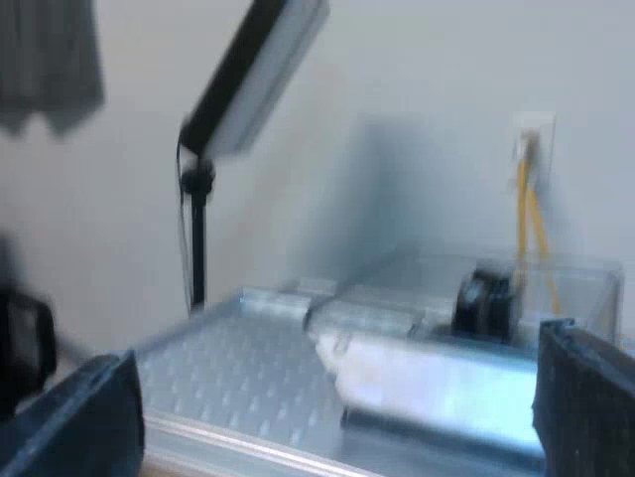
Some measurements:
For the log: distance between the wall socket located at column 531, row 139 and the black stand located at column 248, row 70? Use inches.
19.8 inches
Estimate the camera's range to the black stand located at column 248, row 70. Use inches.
34.9 inches
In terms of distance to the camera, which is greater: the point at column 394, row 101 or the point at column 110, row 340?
the point at column 110, row 340
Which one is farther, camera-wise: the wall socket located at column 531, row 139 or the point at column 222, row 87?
the wall socket located at column 531, row 139
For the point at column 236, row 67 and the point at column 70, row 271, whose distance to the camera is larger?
the point at column 70, row 271
